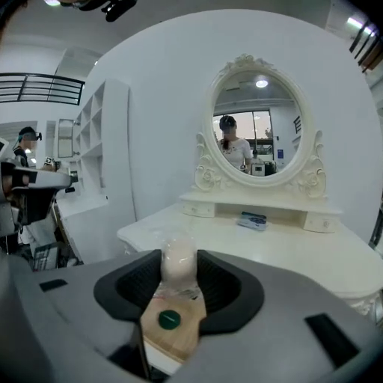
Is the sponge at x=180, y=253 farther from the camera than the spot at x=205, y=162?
no

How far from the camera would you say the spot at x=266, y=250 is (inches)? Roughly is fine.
11in

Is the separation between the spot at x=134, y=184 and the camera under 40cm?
no

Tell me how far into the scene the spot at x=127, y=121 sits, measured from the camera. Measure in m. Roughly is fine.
0.85m

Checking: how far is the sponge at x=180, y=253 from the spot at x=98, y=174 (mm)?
1662mm

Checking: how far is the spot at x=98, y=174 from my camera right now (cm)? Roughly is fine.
120cm

